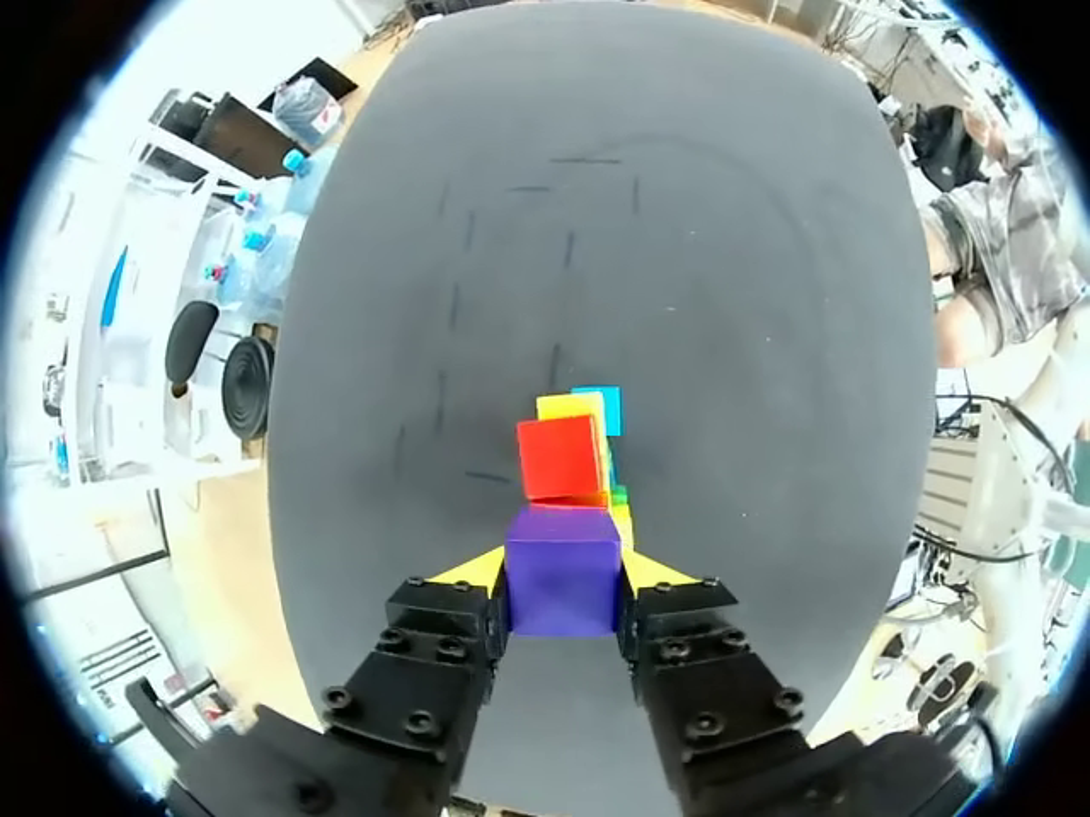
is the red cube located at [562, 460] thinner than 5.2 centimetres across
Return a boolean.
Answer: true
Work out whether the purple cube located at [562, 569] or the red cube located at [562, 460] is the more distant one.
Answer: the red cube
